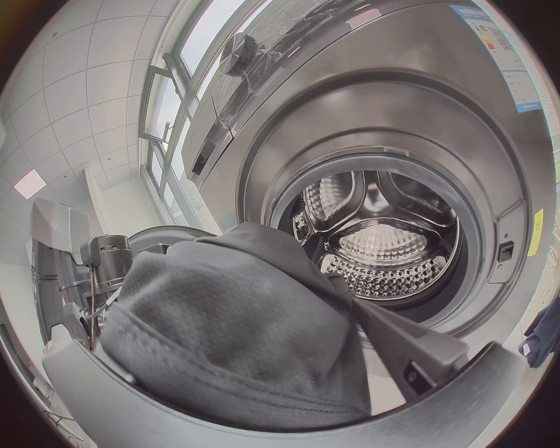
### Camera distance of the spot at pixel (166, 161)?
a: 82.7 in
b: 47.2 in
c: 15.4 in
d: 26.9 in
a

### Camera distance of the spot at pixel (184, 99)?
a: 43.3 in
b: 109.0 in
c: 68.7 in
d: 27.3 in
a

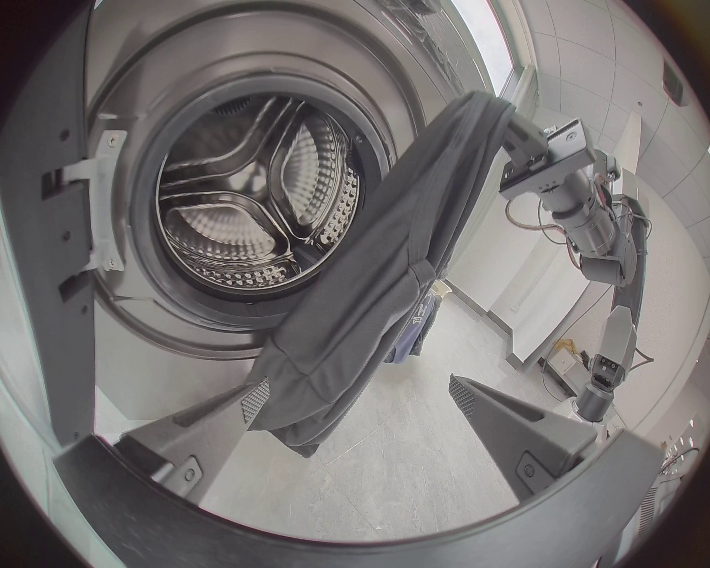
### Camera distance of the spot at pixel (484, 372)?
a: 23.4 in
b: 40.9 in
b

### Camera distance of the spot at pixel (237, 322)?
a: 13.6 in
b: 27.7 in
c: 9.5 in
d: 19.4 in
c

